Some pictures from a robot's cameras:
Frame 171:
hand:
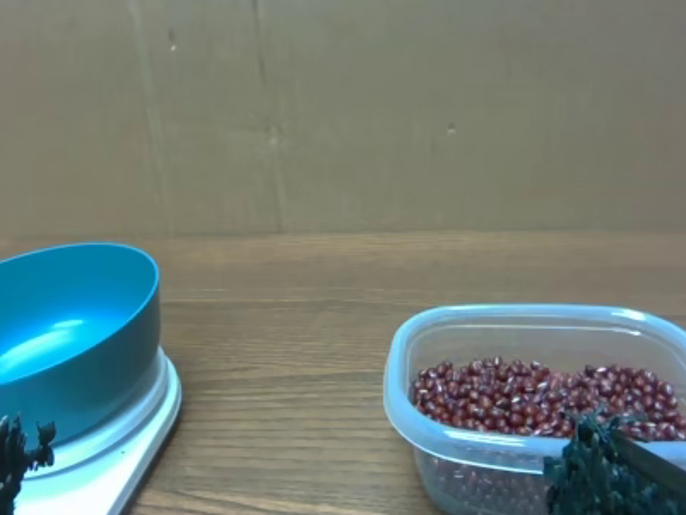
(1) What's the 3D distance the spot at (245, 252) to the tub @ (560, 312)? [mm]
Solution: ~366 mm
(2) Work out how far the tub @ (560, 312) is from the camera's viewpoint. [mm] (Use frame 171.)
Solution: ~339 mm
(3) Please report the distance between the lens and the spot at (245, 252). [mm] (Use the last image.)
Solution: ~616 mm
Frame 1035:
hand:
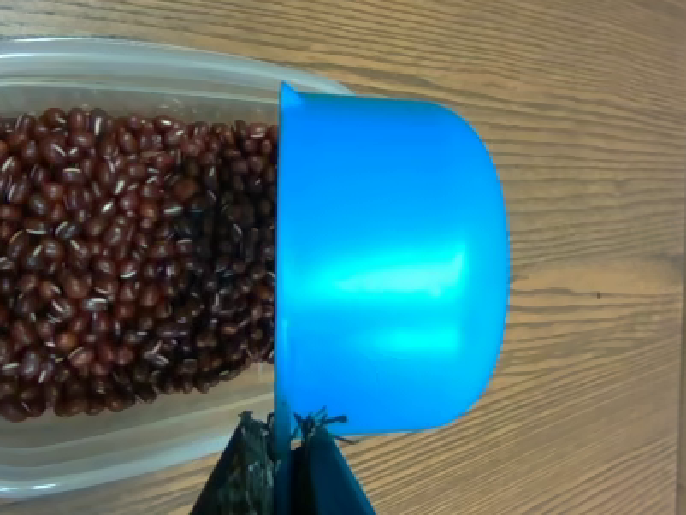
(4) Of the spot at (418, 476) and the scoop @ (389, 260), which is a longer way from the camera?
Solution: the spot at (418, 476)
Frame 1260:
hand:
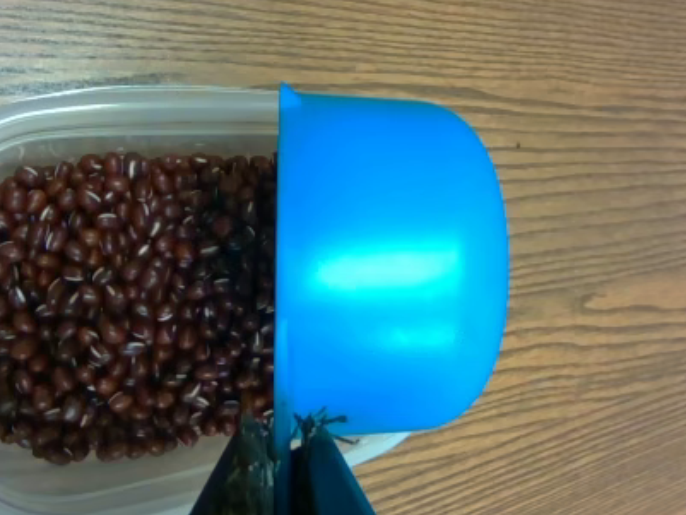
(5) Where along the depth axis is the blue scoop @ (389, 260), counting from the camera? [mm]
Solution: ~105 mm
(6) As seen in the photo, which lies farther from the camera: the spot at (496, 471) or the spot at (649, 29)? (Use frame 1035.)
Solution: the spot at (649, 29)
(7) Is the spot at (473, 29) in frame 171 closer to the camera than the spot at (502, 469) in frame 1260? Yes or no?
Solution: no
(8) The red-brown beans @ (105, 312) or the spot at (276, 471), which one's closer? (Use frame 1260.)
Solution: the spot at (276, 471)
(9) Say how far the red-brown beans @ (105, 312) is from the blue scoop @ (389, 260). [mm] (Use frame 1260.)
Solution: ~94 mm
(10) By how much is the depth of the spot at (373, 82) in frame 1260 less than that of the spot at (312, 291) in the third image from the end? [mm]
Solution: 264 mm
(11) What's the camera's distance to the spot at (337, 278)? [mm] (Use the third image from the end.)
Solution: ~546 mm
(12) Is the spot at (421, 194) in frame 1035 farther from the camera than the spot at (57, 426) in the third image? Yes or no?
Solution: no
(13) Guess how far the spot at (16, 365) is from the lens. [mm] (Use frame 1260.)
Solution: ~147 mm
